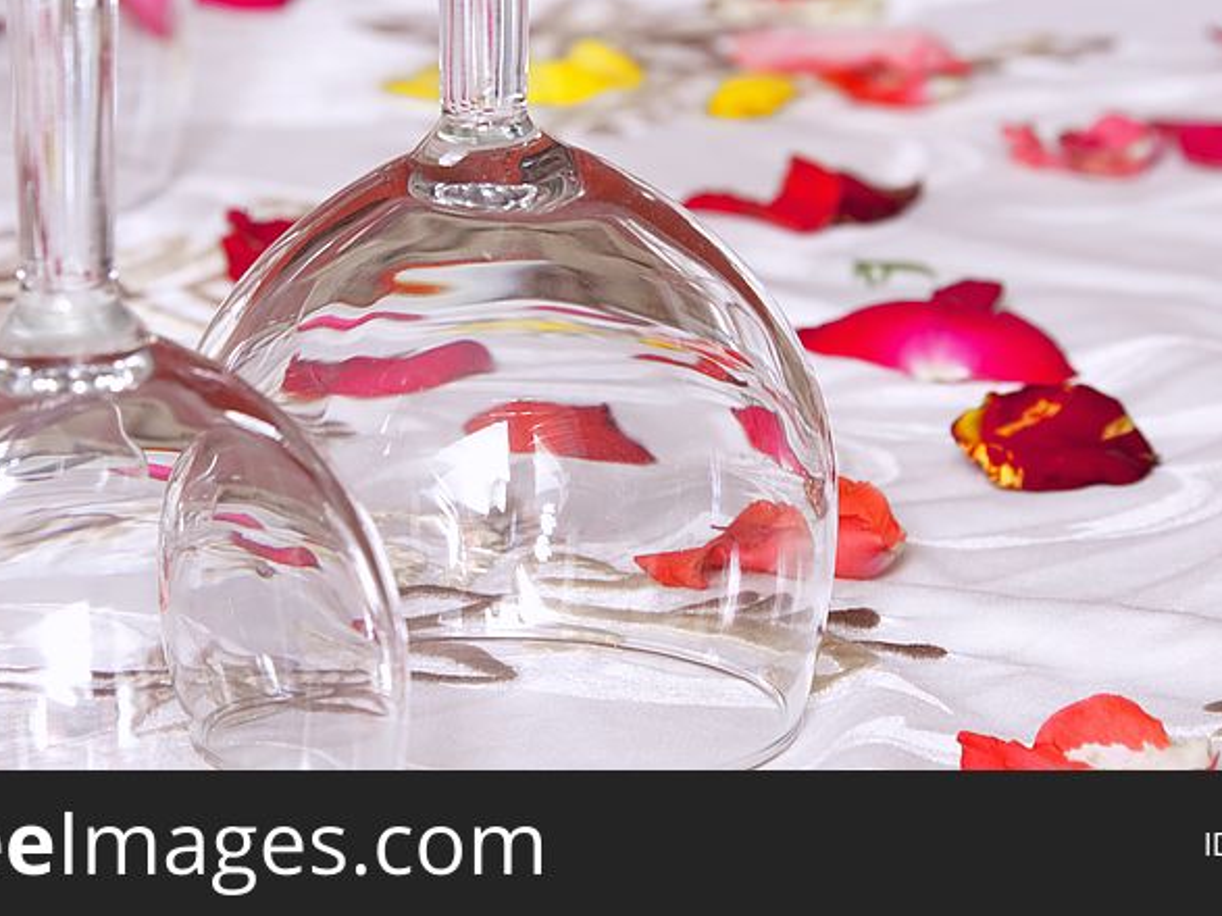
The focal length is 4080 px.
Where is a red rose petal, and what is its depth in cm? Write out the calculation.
Pixel: (946, 338)
Opposite edges: (804, 327), (1062, 352)
Apparent size = √((1062 − 804)² + (352 − 327)²) = 259 px
True size ≈ 3.9 cm
Depth = focal length × true size ÷ apparent size = 4080 × 3.9 ÷ 259 = 61.4 cm
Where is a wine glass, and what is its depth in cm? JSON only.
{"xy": [533, 259], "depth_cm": 50.2}
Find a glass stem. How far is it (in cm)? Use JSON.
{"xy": [65, 182], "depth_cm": 46.1}
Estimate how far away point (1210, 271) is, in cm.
66.8
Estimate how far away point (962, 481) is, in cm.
58.4
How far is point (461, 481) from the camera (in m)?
0.51
